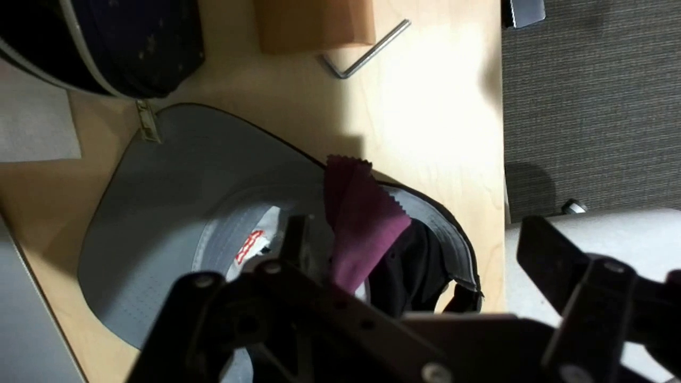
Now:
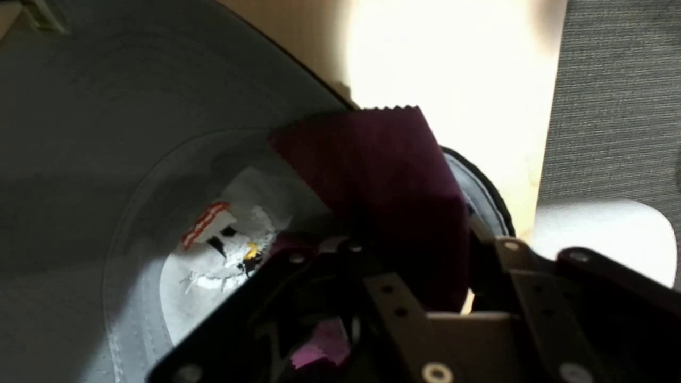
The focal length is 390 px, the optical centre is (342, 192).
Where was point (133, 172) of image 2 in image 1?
[202, 220]
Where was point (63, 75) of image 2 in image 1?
[160, 164]
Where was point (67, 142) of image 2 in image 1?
[163, 204]
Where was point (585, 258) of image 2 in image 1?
on the gripper
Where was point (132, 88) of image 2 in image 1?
[199, 168]
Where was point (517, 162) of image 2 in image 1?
[481, 192]
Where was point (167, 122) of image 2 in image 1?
[222, 187]
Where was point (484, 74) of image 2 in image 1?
[442, 131]
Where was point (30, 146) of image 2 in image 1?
[142, 208]
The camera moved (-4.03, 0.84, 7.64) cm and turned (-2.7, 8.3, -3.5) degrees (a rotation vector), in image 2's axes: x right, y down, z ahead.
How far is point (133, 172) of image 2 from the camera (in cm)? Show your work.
Match in image 1: (202, 220)
Lens distortion: small
Without the rotation = (202, 220) rotated by (2.7, -8.3, 3.5) degrees = (134, 192)
Shift in y = 192 - 172 = 20 px
Pixels from centre = 192 - 192 = 0 px
Depth = (focal length · move down - pixels from centre · move ahead) / shift = (390 · 0.84 - 0 · 7.64) / 20 = (327.6 - 0) / 20 = 327.6 / 20 = 16.4 cm
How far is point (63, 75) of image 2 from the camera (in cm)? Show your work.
Match in image 1: (160, 164)
Lens distortion: small
Without the rotation = (160, 164) rotated by (2.7, -8.3, 3.5) degrees = (87, 128)
Shift in y = 128 - 75 = 53 px
Pixels from centre = 128 - 192 = -64 px
Depth = (focal length · move down - pixels from centre · move ahead) / shift = (390 · 0.84 - (-64) · 7.64) / 53 = (327.6 - (-488.96)) / 53 = 816.56 / 53 = 15.4 cm
